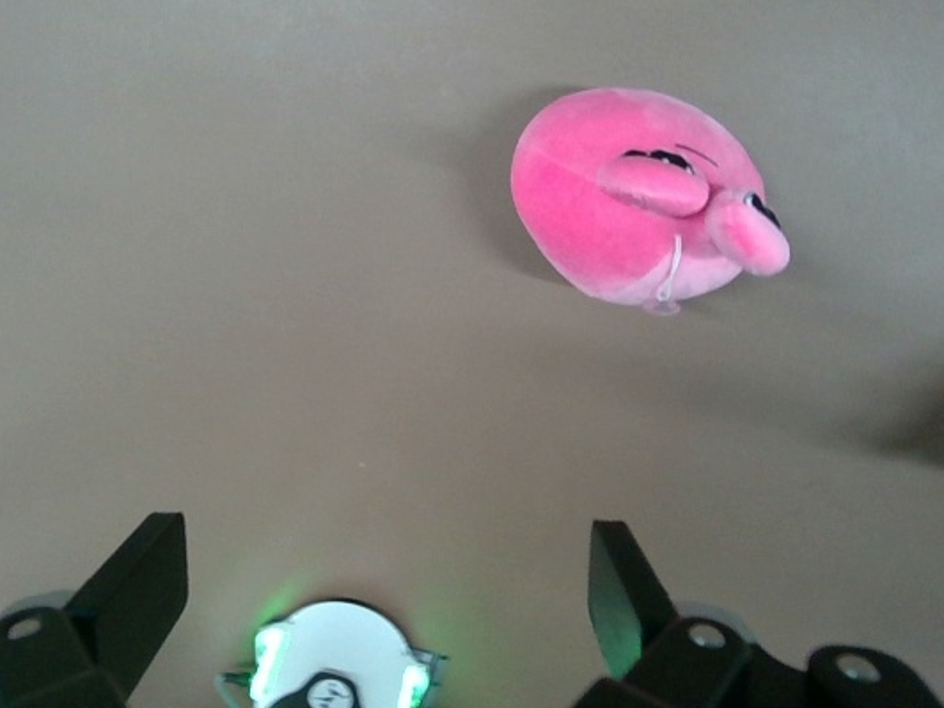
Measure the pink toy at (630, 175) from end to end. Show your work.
True span ~ 16.2 cm
Edges: (593, 88), (683, 299)
Span in the image = sqrt((683 - 593)**2 + (299 - 88)**2) = 229 px
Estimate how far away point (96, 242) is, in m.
0.634
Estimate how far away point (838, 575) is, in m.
0.642
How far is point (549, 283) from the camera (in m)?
0.599
